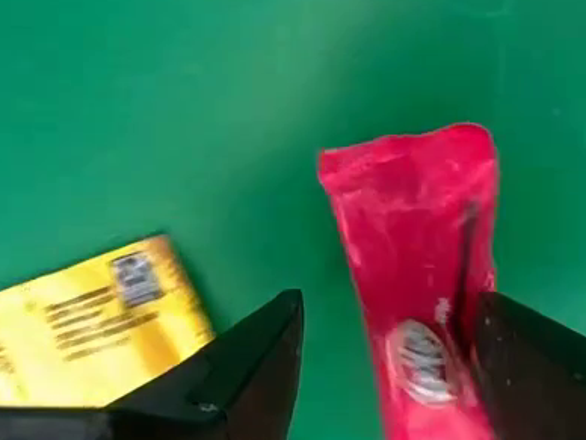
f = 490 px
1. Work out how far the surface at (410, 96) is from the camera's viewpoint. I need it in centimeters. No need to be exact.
~10cm.
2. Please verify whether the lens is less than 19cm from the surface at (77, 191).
Yes.
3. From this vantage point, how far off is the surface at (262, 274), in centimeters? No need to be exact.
~12cm.
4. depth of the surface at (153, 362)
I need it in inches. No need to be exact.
~5in.
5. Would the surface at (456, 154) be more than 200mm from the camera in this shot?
No.
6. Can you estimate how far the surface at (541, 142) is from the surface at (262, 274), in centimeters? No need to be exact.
~7cm.
